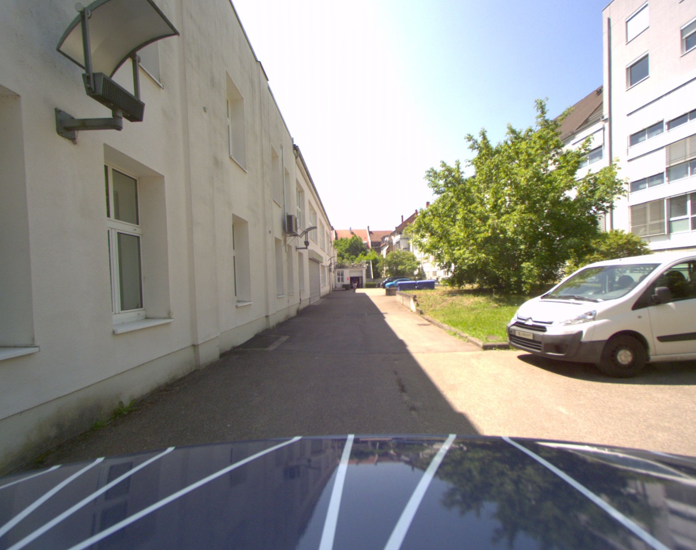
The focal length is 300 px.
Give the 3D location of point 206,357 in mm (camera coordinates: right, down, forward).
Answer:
(-2688, 1558, 5655)

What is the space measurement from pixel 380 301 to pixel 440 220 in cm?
593

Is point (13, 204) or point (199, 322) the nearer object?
point (13, 204)

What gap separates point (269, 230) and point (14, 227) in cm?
768

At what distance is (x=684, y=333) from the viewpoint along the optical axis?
14.0 feet

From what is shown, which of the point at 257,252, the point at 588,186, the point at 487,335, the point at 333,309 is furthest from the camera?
the point at 333,309

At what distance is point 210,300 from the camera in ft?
19.5

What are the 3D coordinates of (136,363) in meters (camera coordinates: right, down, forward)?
(-2.84, 1.19, 4.01)

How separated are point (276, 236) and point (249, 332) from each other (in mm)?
4540

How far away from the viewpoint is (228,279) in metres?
7.03

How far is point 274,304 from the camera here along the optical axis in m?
10.5

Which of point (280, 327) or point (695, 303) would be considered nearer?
point (695, 303)

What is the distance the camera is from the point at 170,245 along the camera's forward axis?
16.1 feet

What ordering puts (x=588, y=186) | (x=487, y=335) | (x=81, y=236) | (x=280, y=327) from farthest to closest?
1. (x=588, y=186)
2. (x=280, y=327)
3. (x=487, y=335)
4. (x=81, y=236)

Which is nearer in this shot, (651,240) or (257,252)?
(257,252)

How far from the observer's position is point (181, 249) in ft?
17.1

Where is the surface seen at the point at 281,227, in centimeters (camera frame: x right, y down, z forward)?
(-277, -194, 1250)

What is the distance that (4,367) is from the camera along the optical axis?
2.65 m

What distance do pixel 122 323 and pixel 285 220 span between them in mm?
9118

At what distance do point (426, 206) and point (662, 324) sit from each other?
13.6 m

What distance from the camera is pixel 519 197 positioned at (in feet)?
39.3

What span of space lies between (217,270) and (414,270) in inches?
2504

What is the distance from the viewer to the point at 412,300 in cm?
1428
